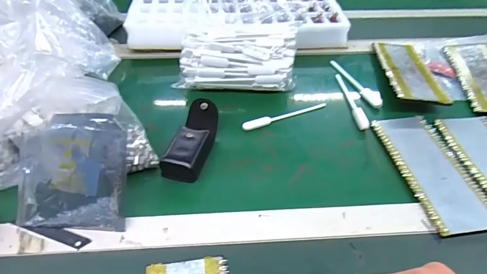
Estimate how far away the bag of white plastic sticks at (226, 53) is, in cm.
58.2
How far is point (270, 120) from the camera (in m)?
0.55
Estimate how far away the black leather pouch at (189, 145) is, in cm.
48.3
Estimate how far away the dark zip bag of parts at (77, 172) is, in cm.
39.9
